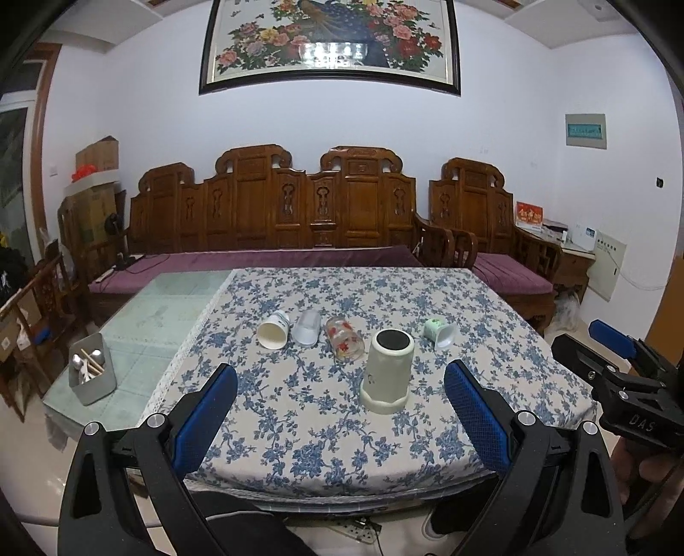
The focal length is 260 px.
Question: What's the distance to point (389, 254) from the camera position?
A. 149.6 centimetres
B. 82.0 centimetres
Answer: A

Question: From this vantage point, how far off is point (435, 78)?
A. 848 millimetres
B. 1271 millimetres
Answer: B

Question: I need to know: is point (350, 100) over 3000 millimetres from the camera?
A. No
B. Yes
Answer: A

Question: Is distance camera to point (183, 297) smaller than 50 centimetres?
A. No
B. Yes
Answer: A

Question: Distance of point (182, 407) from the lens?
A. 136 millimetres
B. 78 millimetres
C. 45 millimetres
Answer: B

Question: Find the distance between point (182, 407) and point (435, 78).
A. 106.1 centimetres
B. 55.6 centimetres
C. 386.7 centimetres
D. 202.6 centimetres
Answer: D

